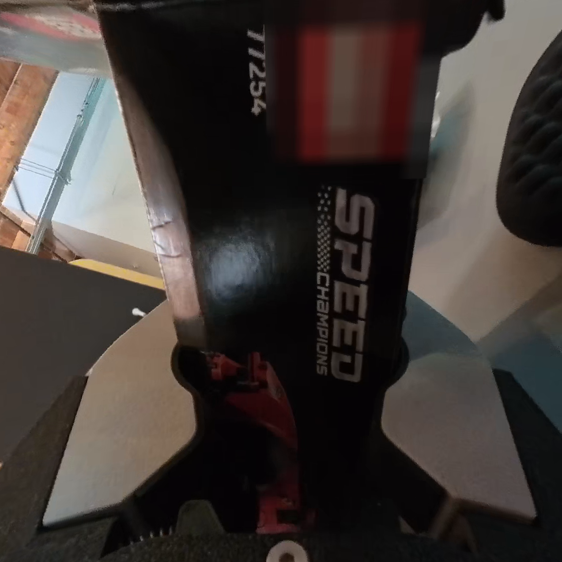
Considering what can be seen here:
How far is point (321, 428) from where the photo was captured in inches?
3.42

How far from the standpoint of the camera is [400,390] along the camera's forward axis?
0.080 m

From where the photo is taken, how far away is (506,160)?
20.2cm

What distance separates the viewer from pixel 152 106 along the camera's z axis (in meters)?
0.064

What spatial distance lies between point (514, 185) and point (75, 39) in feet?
0.639

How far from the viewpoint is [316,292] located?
0.244 ft

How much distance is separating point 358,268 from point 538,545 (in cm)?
5.4

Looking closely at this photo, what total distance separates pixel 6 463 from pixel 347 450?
0.244ft

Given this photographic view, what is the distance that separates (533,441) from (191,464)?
0.068 meters

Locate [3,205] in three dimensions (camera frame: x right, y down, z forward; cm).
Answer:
(-325.4, -84.1, 438.7)

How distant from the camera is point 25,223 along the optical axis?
4.706 metres

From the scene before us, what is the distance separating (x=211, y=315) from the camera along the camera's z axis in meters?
0.081

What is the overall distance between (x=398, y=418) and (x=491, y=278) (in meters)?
0.164

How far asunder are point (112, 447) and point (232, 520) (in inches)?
1.84

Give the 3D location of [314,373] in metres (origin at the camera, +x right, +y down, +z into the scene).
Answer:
(0.008, 0.022, 0.082)

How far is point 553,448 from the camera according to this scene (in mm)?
65

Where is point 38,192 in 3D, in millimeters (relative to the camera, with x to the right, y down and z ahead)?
(-2916, -1022, 4507)

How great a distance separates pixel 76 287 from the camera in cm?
53.2
